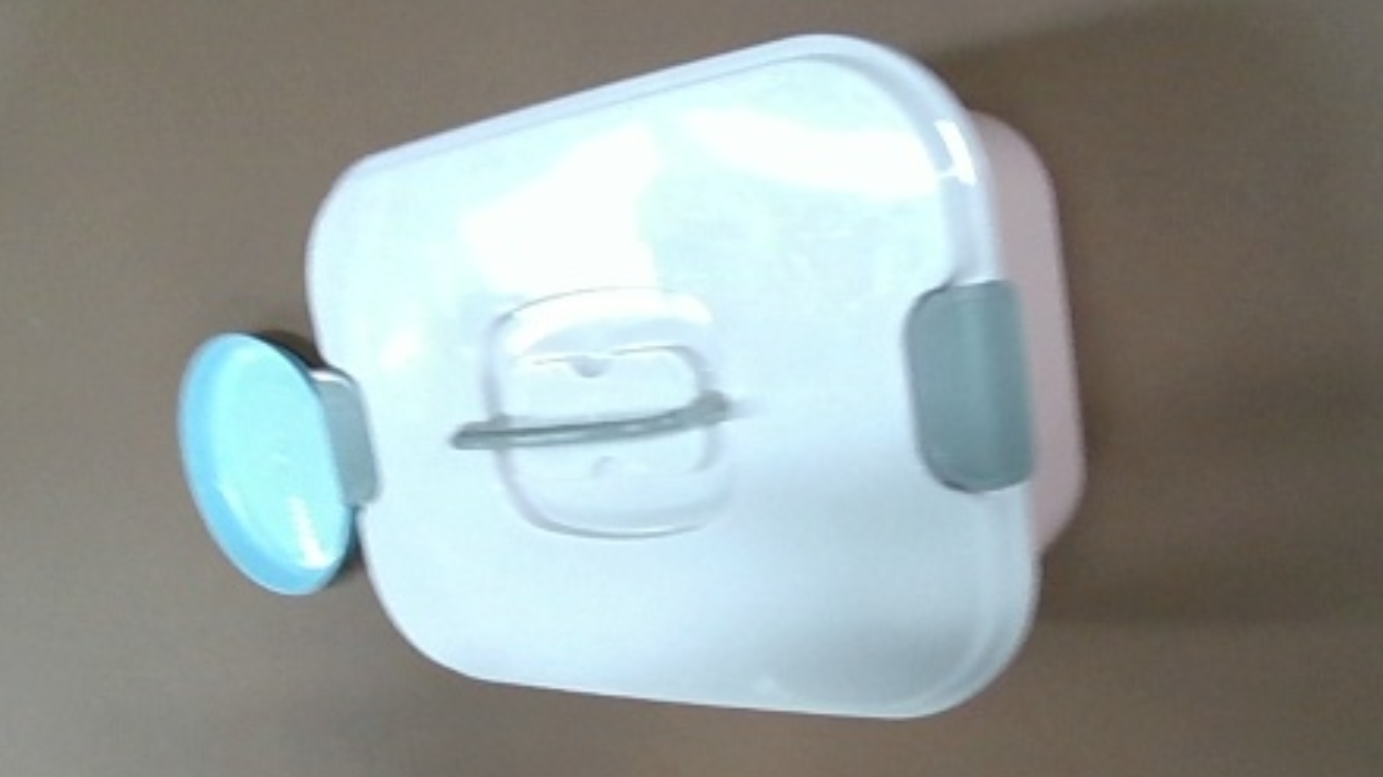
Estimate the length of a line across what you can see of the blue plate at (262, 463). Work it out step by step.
Physical size ≈ 18.7 cm
Edge pixels: (228, 334), (295, 592)
Size in the image = √((295 - 228)² + (592 - 334)²) = 267 px
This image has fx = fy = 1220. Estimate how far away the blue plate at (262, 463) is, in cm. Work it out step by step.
Distance from the camera = focal length · physical size / size in the image = 1220 · 18.7 / 267 = 85.4 cm
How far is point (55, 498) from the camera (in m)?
1.064
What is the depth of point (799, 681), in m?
0.460
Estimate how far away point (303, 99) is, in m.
0.749
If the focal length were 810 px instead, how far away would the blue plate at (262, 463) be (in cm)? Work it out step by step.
Distance from the camera = focal length · physical size / size in the image = 810 · 18.7 / 267 = 56.7 cm
